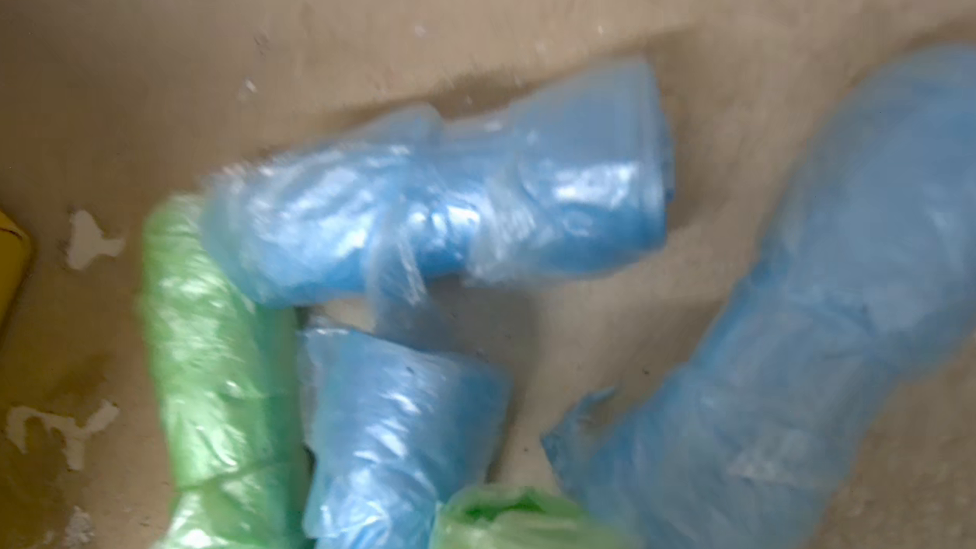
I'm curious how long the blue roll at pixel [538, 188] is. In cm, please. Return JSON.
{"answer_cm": 10.4}

